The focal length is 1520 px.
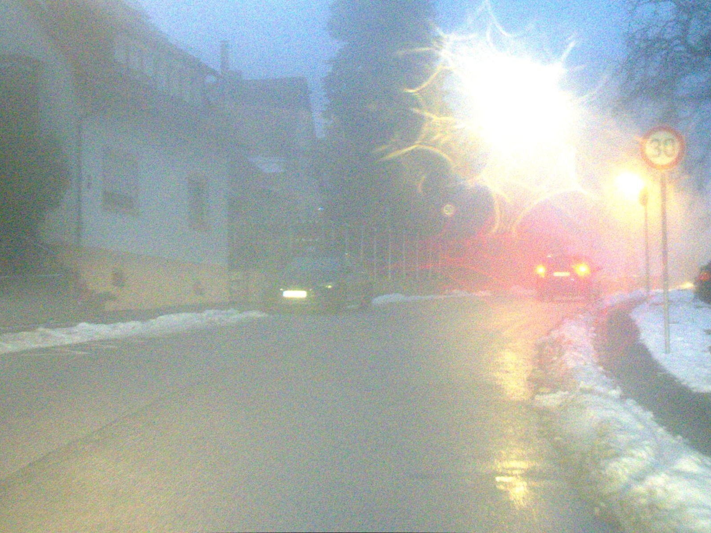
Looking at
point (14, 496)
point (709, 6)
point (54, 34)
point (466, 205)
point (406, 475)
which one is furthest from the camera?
point (466, 205)

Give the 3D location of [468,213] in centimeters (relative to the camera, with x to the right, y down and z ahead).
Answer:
(466, -217, 6321)

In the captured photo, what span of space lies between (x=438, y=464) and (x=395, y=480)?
494 mm

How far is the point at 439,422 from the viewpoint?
13.2m

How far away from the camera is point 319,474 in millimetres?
10084

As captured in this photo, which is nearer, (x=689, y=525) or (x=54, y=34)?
(x=689, y=525)

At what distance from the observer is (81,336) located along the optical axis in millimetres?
23521

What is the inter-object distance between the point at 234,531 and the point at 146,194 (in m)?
27.0

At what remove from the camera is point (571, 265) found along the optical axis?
153 ft

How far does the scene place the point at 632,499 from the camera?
9026 millimetres

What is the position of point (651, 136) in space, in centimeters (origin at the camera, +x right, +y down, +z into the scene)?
(374, -163, 1930)

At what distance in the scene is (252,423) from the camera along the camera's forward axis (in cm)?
1304

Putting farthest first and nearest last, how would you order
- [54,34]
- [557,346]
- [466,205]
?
[466,205] > [54,34] > [557,346]

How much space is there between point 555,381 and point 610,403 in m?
3.56

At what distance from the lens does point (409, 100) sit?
201 ft

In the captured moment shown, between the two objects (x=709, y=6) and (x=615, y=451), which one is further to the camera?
(x=709, y=6)

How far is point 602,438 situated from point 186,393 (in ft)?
16.7

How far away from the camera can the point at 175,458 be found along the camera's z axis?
10.9 m

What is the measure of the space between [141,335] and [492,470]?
15184 millimetres

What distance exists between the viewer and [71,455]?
10901 mm

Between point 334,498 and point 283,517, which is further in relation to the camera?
point 334,498

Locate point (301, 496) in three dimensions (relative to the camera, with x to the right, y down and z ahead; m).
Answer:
(-0.33, 1.38, 9.19)

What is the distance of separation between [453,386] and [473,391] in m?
0.25
